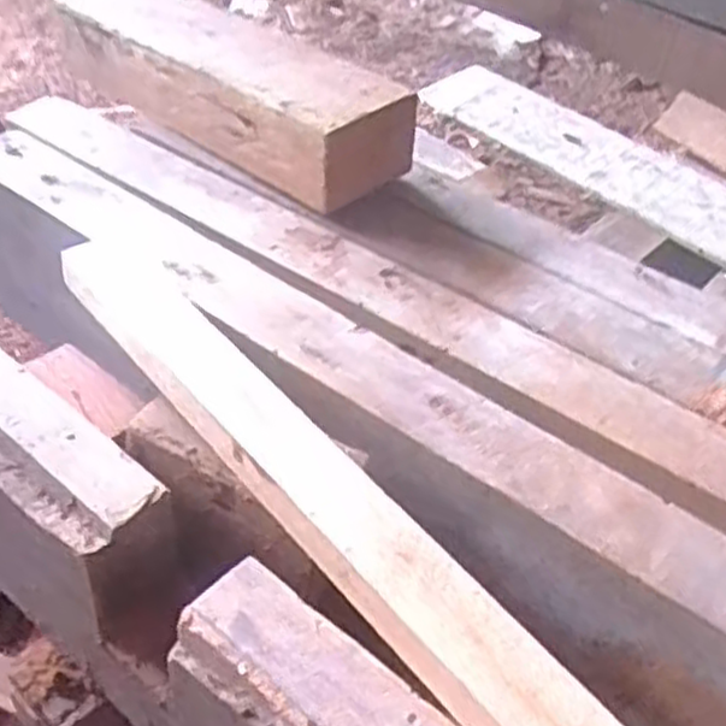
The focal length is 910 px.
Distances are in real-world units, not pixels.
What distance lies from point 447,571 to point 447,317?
195 mm

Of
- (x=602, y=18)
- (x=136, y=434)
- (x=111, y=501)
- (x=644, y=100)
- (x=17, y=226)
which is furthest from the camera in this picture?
(x=644, y=100)

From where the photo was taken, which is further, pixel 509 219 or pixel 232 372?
pixel 509 219

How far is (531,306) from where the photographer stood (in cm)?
55.6

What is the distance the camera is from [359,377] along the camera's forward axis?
0.493m

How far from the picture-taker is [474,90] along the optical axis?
1.045 m

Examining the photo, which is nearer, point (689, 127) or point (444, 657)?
point (444, 657)

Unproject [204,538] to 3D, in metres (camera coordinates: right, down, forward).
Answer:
(-0.082, 0.091, 0.467)

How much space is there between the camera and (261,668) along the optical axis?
1.210 ft

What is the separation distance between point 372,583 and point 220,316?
0.211 m

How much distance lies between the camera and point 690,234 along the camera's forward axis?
884mm

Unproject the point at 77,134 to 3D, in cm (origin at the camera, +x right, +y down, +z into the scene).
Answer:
(-20.7, -16.6, 65.8)

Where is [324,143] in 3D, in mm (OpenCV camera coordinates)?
(-24, -134, 562)

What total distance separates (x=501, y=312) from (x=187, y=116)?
0.873 ft

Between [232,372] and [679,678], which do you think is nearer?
[679,678]

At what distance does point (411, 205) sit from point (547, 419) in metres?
0.191

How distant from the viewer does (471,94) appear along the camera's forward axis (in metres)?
1.044

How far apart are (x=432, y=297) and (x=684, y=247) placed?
0.419 meters

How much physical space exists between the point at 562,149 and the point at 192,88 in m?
0.478

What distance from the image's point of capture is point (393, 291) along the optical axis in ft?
1.813

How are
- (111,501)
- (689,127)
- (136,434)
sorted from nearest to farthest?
(111,501), (136,434), (689,127)

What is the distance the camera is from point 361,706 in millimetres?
362

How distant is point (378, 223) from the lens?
1.969 ft
